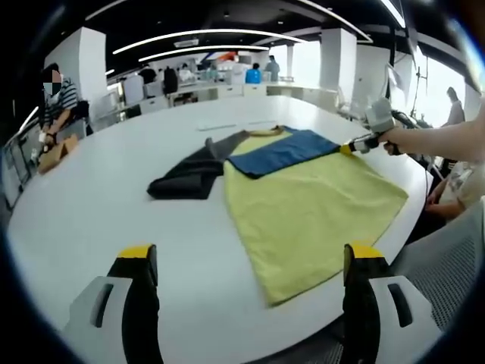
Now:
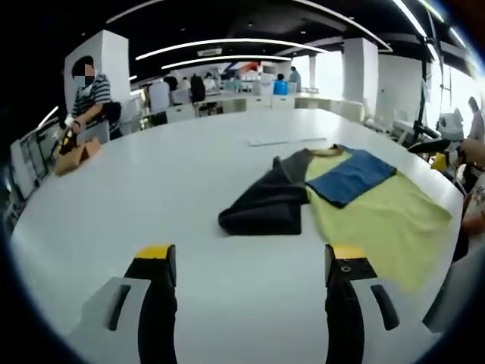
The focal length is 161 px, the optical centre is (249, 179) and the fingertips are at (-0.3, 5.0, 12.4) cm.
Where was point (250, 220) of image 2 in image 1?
[170, 187]
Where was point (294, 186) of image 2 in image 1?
[215, 161]
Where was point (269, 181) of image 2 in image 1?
[195, 157]
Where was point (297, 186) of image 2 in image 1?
[218, 160]
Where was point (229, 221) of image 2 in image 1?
[155, 188]
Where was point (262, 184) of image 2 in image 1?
[187, 159]
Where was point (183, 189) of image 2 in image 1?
[136, 169]
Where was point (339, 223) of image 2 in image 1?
[248, 192]
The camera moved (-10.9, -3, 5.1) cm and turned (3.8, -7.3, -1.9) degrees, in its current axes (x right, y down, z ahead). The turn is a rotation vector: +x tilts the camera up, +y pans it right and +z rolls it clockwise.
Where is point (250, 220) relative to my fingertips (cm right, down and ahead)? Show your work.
In image 1: (170, 187)
Lens distortion: too large to triangulate
Depth by eye ≈ 22.1 cm
Right of the camera = (x - centre x) · depth / focal length = (250 - 249) · 22.1 / 161 = 0.1 cm
Down from the camera = (y - centre y) · depth / focal length = (220 - 179) · 22.1 / 161 = 5.6 cm
Offset = (right, down, depth) - fingertips = (0.1, 5.6, 22.1) - (-0.3, 5.0, 12.4) = (0.4, 0.6, 9.7) cm
Would the fingertips close on that exact spot? no
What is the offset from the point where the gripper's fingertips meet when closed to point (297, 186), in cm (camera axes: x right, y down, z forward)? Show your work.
In image 1: (218, 160)
Lens distortion: small
Corrected for the turn = (218, 160) rotated by (-3.8, 7.3, 1.9) degrees = (239, 170)
Shift in x = 239 - 297 = -58 px
Pixels from centre = 239 - 249 = -10 px
Depth = (focal length · move right - pixels from centre · move ahead) / shift = (161 · (-10.9) - (-10) · 5.1) / (-58) = (-1754.9 - (-51)) / (-58) = -1703.9 / (-58) = 29.4 cm
Right of the camera ≈ 9.1 cm
Down from the camera ≈ 1.3 cm
Offset = (right, down, depth) - fingertips = (9.1, 1.3, 29.4) - (-0.3, 5.0, 12.4) = (9.4, -3.7, 17.0) cm
Would the fingertips close on that exact spot? no
